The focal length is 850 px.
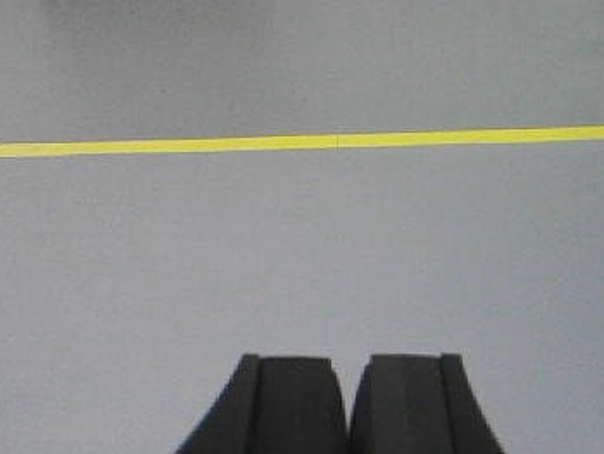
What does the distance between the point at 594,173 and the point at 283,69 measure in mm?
860

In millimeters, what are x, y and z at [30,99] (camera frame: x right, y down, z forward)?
(-672, -318, 2162)

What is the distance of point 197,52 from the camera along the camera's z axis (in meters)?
2.306

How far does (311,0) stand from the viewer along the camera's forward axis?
254.2 centimetres

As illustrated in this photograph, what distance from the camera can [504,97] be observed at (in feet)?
6.463

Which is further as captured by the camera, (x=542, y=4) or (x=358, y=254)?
(x=542, y=4)

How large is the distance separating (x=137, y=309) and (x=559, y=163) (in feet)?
2.914

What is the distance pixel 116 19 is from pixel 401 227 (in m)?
1.334

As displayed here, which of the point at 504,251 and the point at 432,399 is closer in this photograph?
the point at 432,399

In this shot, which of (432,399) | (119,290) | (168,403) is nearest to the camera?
(432,399)

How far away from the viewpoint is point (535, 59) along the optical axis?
2.116m

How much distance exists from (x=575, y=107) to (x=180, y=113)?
91.9 centimetres

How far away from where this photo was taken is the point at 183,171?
182.1 centimetres

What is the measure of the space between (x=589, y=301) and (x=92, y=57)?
1511 mm

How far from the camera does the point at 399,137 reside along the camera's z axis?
186.1 cm

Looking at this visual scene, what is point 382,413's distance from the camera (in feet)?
0.369

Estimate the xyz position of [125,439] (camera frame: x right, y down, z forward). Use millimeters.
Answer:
(-252, 304, 1258)

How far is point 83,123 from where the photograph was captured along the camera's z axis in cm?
203.6

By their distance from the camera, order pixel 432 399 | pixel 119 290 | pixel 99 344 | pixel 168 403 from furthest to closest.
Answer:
pixel 119 290 > pixel 99 344 > pixel 168 403 > pixel 432 399

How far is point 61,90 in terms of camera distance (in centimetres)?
218.5

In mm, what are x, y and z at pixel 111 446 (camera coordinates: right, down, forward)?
(-270, 311, 1252)

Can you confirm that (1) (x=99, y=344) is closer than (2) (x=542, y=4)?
Yes

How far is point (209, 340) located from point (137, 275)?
0.232 meters
